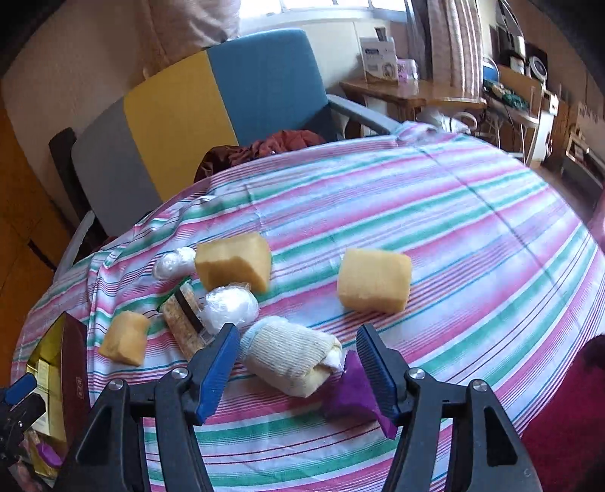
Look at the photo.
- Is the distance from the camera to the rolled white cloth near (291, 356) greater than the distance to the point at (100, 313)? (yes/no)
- no
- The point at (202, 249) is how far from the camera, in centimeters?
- About 24.2 centimeters.
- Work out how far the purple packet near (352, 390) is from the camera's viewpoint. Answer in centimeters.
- Roughly 14.8 centimeters from the viewpoint.
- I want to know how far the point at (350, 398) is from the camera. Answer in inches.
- Around 5.7 inches.
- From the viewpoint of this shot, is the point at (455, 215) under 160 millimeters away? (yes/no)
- no
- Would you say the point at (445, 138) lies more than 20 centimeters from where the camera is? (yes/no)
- yes
